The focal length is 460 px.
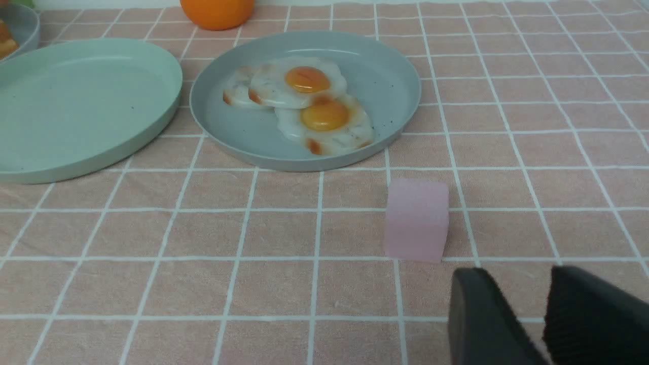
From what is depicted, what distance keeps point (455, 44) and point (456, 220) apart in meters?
0.228

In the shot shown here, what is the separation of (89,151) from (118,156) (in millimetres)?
30

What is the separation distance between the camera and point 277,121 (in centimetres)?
35.7

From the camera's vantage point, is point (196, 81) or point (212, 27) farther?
point (212, 27)

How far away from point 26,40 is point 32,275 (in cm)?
31.2

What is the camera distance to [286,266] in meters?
0.273

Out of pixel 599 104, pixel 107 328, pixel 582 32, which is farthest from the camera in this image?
pixel 582 32

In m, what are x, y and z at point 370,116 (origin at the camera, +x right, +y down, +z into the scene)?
(0.029, -0.060, 0.371)

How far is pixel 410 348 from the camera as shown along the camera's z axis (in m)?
0.235

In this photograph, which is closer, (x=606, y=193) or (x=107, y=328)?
(x=107, y=328)

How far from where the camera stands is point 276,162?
1.043 feet

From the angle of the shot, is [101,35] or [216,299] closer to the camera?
[216,299]

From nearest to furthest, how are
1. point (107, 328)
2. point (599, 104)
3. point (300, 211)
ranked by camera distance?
point (107, 328) → point (300, 211) → point (599, 104)

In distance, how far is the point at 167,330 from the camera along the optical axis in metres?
0.245

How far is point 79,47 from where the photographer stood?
17.09 inches

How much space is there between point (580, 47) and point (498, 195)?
0.228m

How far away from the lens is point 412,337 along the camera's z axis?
0.239 meters

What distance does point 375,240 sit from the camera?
285mm

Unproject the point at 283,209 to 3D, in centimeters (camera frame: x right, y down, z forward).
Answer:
(-3.4, 1.3, 30.5)

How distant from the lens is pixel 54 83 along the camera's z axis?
41.3 cm

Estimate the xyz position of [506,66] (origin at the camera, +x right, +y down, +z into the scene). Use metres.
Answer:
(0.156, -0.113, 0.419)

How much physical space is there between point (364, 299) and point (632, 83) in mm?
316

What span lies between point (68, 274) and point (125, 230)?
40 mm
